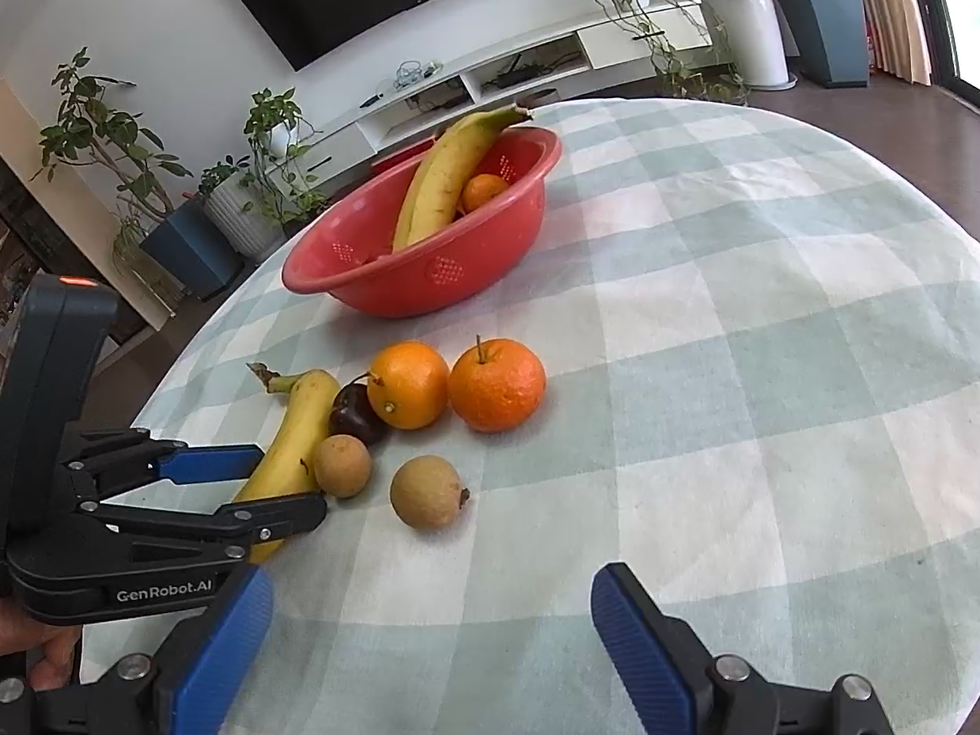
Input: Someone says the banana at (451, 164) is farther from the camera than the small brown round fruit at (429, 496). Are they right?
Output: Yes
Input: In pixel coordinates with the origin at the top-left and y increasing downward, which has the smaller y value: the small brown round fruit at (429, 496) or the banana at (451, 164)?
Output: The banana
